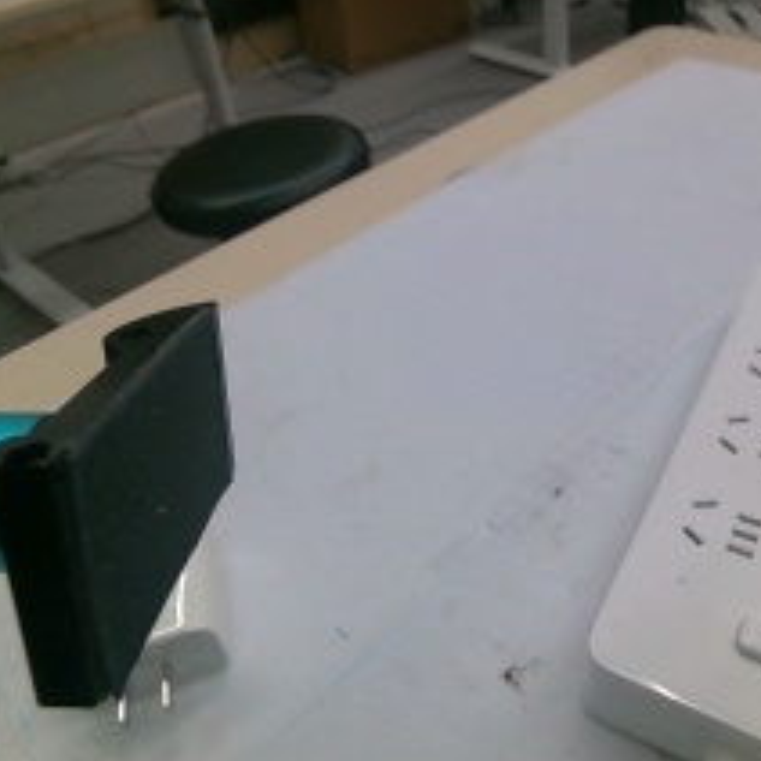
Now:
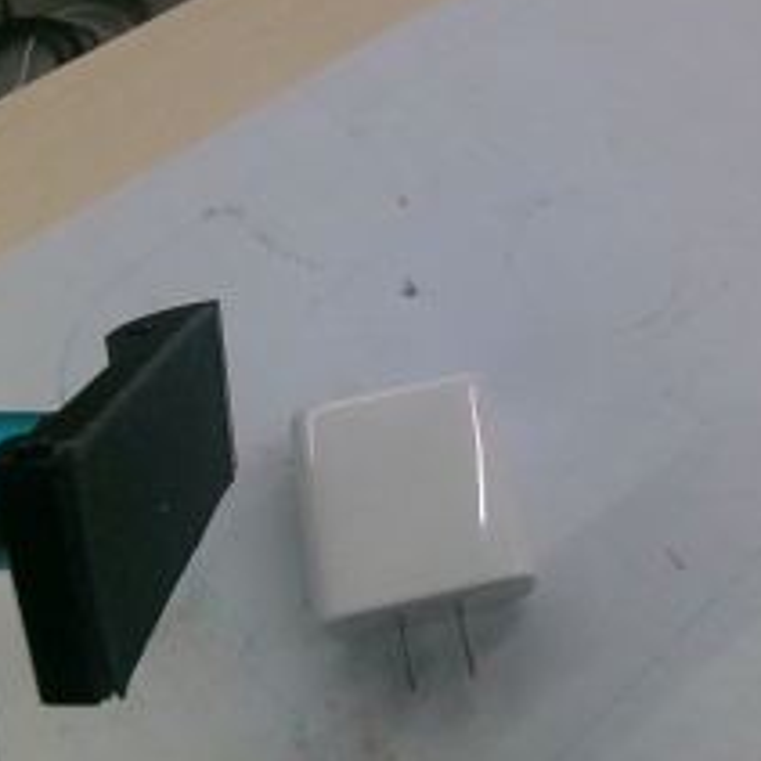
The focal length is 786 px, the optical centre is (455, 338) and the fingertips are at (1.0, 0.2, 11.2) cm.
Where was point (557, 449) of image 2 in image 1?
[270, 569]
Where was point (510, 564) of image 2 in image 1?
[193, 621]
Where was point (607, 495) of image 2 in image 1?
[301, 596]
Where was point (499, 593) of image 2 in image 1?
[197, 656]
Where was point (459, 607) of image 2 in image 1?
[168, 669]
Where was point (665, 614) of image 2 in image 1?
[329, 670]
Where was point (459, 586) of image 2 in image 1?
[156, 639]
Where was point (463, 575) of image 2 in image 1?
[159, 630]
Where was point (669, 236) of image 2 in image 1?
[371, 427]
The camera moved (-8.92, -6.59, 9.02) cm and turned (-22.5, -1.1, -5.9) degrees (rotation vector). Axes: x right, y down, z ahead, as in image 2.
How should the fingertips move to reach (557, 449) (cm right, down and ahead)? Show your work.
Match in image 1: (270, 569)
Lens distortion: small
With the camera's turn undone = (270, 569) rotated by (22.5, 1.1, 5.9) degrees = (285, 235)
Disparity in x = 285 - 557 = -272 px
Pixels from centre = 285 - 455 = -170 px
Depth = (focal length * move right - pixels from centre * move ahead) / disparity = (786 * (-8.92) - (-170) * 9.02) / (-272) = (-7011.12 - (-1533.4)) / (-272) = -5477.72 / (-272) = 20.1 cm
Right of the camera = (x - centre x) * depth / focal length = (557 - 455) * 20.1 / 786 = 2.6 cm
Down from the camera = (y - centre y) * depth / focal length = (449 - 338) * 20.1 / 786 = 2.8 cm
Offset = (right, down, depth) - fingertips = (2.6, 2.8, 20.1) - (1.0, 0.2, 11.2) = (1.6, 2.6, 8.9) cm
If I closed now, would that point be between the fingertips? no
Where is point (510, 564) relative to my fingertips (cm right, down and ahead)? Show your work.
Match in image 1: (193, 621)
Lens distortion: small
With the camera's turn undone = (193, 621) rotated by (22.5, 1.1, 5.9) degrees = (212, 275)
Disparity in x = 212 - 510 = -298 px
Pixels from centre = 212 - 455 = -243 px
Depth = (focal length * move right - pixels from centre * move ahead) / disparity = (786 * (-8.92) - (-243) * 9.02) / (-298) = (-7011.12 - (-2191.86)) / (-298) = -4819.26 / (-298) = 16.2 cm
Right of the camera = (x - centre x) * depth / focal length = (510 - 455) * 16.2 / 786 = 1.1 cm
Down from the camera = (y - centre y) * depth / focal length = (564 - 338) * 16.2 / 786 = 4.7 cm
Offset = (right, down, depth) - fingertips = (1.1, 4.7, 16.2) - (1.0, 0.2, 11.2) = (0.1, 4.5, 5.0) cm
If I closed now, would that point be between the fingertips? no
